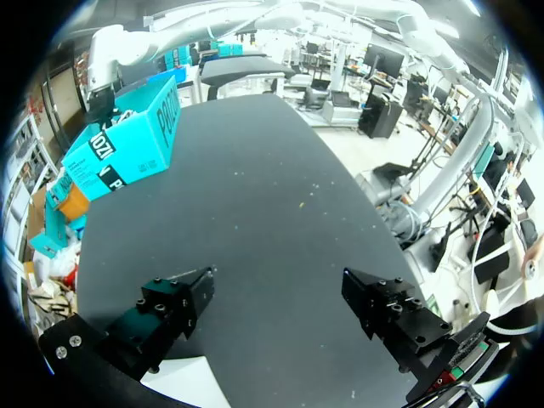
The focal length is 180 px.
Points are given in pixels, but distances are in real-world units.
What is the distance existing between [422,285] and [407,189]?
0.677m

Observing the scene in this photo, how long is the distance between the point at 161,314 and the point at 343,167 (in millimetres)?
423

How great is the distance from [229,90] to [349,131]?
223.2 cm

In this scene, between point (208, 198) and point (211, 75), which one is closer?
point (208, 198)

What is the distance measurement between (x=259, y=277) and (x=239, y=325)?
78mm

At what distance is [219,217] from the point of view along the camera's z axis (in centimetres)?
29.9

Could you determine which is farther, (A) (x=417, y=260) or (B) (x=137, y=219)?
(A) (x=417, y=260)

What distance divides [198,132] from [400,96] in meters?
4.767

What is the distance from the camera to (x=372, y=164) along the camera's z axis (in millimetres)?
1612

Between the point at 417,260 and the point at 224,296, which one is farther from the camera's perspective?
the point at 417,260

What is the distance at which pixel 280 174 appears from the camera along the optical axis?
0.365 m

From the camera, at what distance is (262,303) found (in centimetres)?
22.4

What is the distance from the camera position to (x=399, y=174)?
965 millimetres

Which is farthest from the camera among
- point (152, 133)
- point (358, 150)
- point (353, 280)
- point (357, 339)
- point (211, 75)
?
point (358, 150)

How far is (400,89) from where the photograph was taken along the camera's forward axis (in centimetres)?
286.5

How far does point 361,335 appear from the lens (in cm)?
19.6

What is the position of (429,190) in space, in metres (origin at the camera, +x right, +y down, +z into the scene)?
(0.829, -0.101, 0.717)

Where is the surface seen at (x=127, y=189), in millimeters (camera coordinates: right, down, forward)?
(-363, -47, 319)

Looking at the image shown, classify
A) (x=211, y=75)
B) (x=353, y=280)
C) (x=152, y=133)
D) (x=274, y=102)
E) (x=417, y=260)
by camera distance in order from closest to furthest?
1. (x=353, y=280)
2. (x=152, y=133)
3. (x=274, y=102)
4. (x=417, y=260)
5. (x=211, y=75)

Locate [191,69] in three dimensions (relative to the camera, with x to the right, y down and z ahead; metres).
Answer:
(-0.842, -1.374, 1.207)

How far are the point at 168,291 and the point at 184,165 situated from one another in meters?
0.374

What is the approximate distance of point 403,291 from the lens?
6.1cm

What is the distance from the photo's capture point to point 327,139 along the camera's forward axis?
176.5 cm
